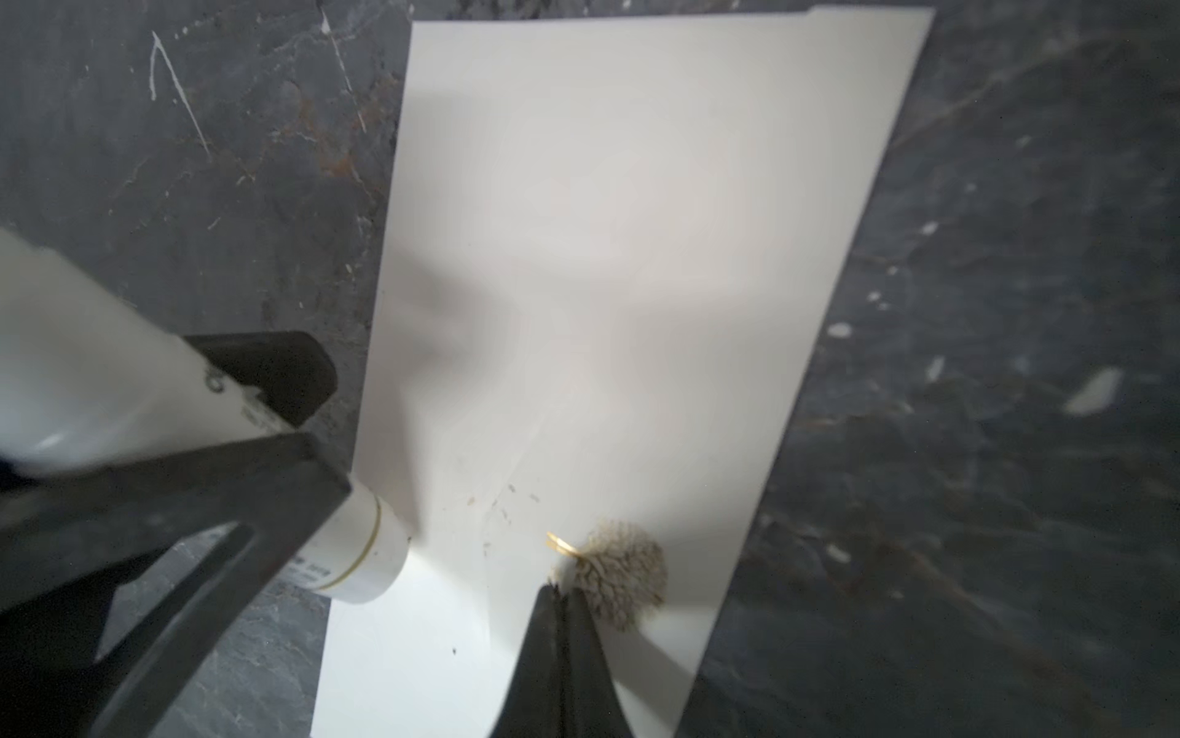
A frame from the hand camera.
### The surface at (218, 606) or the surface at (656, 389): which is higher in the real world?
the surface at (218, 606)

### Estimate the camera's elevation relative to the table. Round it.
~8 cm

